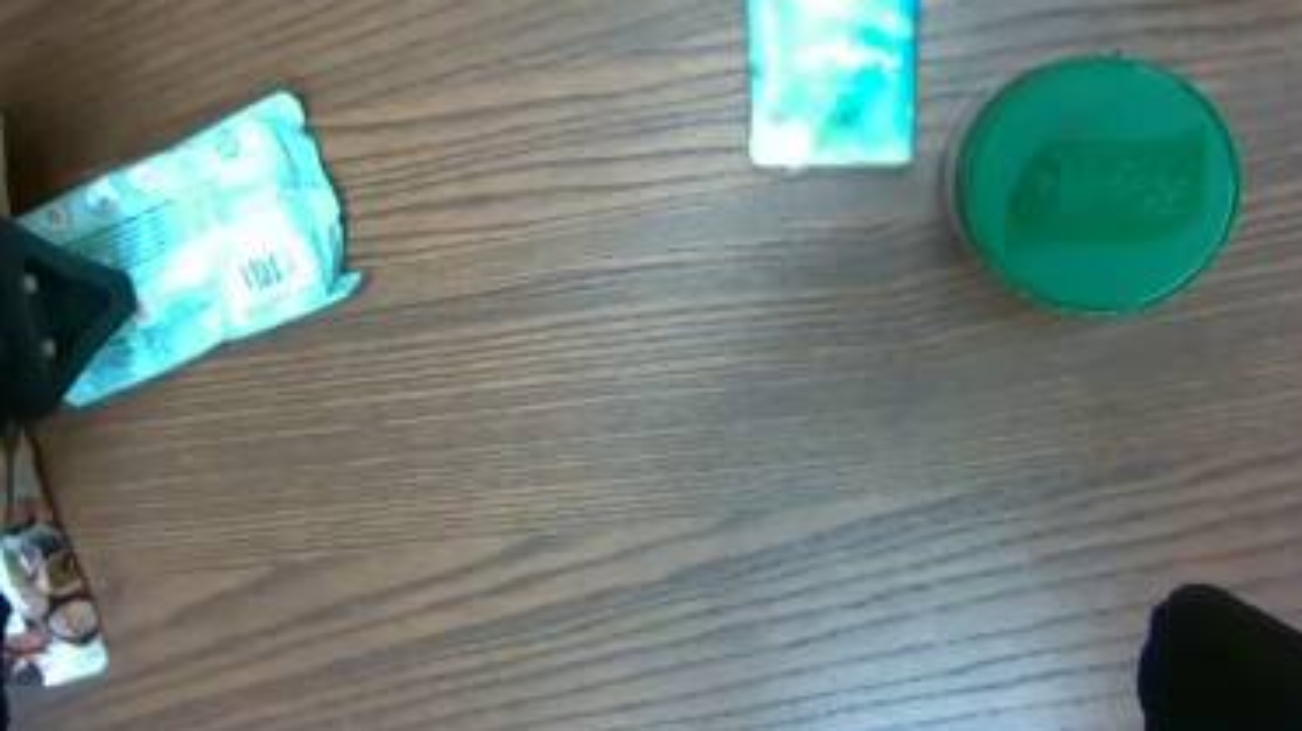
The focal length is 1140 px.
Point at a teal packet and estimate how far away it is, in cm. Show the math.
Position in the image: (211, 215)
Opposite edges: (146, 158), (219, 340)
Apparent size = sqrt((219 - 146)^2 + (340 - 158)^2) = 196 px
Physical size: about 7.2 cm
Depth = focal length * physical size / apparent size = 1140 * 7.2 / 196 = 41.9 cm
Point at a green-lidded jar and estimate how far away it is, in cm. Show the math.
Position in the image: (1090, 176)
Opposite edges: (1005, 89), (1193, 277)
Apparent size = sqrt((1193 - 1005)^2 + (277 - 89)^2) = 266 px
Physical size: about 6.5 cm
Depth = focal length * physical size / apparent size = 1140 * 6.5 / 266 = 27.9 cm
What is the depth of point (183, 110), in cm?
43.1
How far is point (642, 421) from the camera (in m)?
0.399
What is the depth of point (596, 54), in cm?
39.4
